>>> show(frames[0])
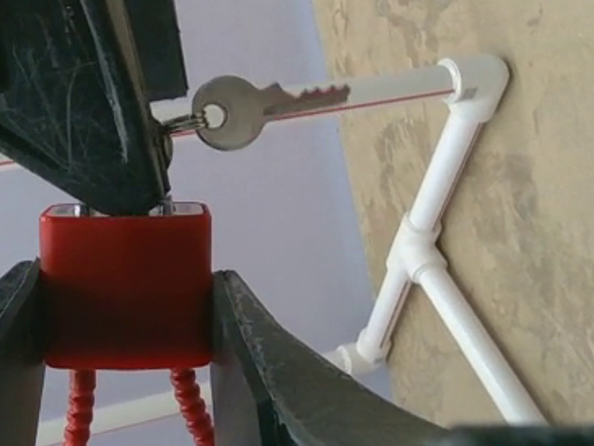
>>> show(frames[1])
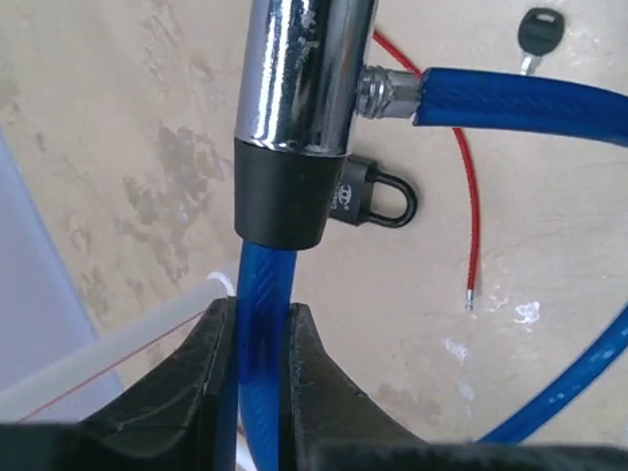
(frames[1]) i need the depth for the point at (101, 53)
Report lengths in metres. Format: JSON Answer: {"estimate_m": 0.59}
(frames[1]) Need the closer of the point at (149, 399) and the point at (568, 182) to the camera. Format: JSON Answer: {"estimate": "point at (149, 399)"}
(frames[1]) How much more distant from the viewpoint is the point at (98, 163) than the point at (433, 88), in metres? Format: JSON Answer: {"estimate_m": 0.52}
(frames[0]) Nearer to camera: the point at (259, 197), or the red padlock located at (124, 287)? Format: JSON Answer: {"estimate": "red padlock located at (124, 287)"}
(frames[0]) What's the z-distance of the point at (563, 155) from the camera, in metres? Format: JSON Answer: {"estimate_m": 0.51}
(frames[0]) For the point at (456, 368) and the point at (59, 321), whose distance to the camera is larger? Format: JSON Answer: {"estimate": "point at (456, 368)"}
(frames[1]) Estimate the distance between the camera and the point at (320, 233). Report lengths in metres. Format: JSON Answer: {"estimate_m": 0.12}
